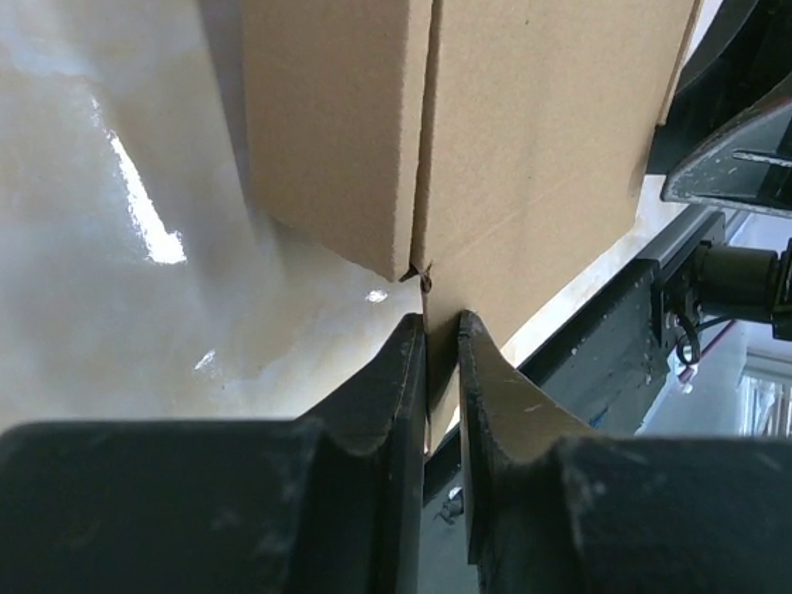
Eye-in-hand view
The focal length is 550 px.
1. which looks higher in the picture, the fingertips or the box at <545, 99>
The box at <545, 99>.
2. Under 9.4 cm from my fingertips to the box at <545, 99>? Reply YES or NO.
YES.
